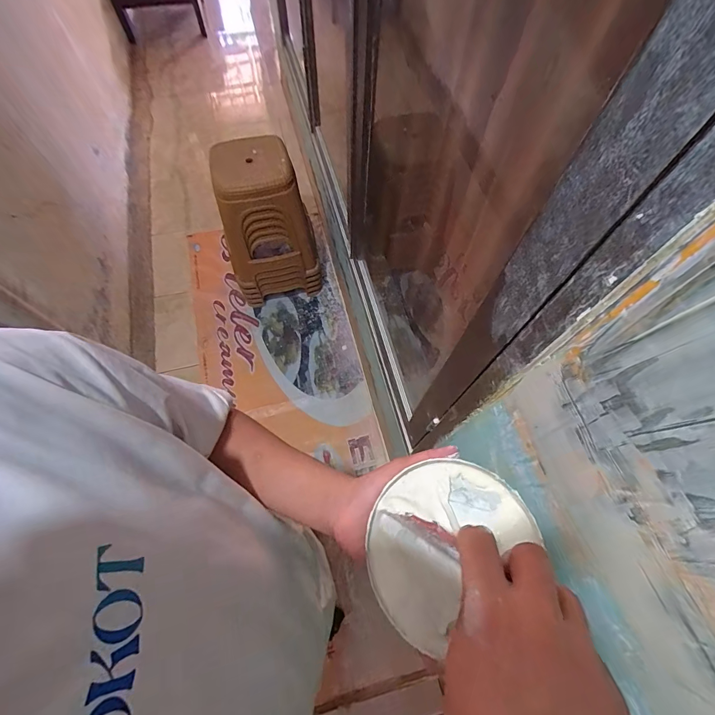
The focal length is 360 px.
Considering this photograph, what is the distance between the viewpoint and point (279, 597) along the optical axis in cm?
33.5

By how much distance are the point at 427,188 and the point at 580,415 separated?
1.247 metres

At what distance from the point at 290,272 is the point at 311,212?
0.602 meters

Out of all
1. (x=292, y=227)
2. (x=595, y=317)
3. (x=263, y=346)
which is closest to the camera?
(x=595, y=317)

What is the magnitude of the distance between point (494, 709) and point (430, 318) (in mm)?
1574

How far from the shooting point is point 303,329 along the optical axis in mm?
1633

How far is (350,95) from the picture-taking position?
0.844 meters

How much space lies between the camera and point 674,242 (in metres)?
0.212

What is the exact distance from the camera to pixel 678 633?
0.870ft

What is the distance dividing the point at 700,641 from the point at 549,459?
16.1cm

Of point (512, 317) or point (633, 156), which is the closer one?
point (633, 156)

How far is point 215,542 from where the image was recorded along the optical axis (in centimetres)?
28.0

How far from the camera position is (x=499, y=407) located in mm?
457

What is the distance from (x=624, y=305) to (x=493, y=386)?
0.751ft

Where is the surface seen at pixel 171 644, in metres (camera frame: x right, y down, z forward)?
(-0.109, 0.169, 0.212)

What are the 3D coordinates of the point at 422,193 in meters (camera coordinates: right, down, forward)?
(0.249, -0.625, 1.373)

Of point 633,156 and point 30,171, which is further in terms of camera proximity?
point 30,171

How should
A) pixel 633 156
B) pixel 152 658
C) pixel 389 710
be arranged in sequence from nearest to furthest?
pixel 152 658 → pixel 633 156 → pixel 389 710

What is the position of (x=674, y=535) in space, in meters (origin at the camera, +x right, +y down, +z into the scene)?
(0.221, 0.124, 0.251)

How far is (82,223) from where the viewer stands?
131.0 centimetres

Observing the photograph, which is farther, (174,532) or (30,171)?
(30,171)

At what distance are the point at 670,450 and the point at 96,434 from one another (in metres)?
0.377

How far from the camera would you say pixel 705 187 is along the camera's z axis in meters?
0.191
